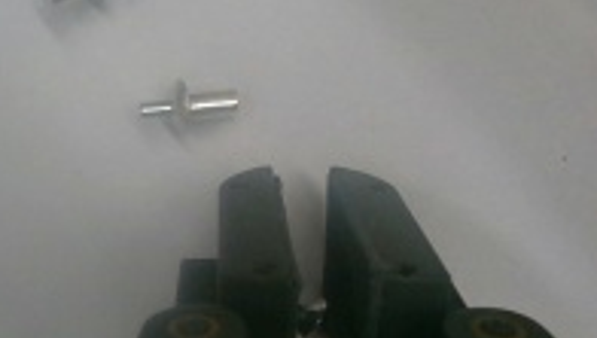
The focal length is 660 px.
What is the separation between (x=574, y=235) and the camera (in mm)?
117

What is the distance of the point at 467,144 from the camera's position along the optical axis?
0.119m

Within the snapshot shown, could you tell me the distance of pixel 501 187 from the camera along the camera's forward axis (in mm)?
118

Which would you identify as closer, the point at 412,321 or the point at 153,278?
the point at 412,321

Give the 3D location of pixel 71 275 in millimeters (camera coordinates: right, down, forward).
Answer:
(-38, 18, 108)

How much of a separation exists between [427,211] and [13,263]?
0.071 m

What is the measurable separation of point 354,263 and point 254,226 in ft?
0.044

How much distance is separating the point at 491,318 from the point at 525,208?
46 millimetres

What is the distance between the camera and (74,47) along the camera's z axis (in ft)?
0.387

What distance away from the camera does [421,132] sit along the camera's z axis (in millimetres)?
119

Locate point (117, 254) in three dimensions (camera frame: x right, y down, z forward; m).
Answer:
(-0.031, 0.014, 0.110)

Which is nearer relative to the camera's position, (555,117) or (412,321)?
(412,321)

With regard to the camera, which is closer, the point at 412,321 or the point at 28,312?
the point at 412,321

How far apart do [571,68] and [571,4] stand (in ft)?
0.041

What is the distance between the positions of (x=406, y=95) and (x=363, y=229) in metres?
0.045

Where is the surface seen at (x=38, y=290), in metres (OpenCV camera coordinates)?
(-0.044, 0.020, 0.107)

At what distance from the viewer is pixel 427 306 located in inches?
2.98

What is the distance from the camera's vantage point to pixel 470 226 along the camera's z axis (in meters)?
0.116

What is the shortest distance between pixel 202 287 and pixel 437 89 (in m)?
0.060

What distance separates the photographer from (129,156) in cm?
11.4

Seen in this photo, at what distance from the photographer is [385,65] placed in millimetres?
122
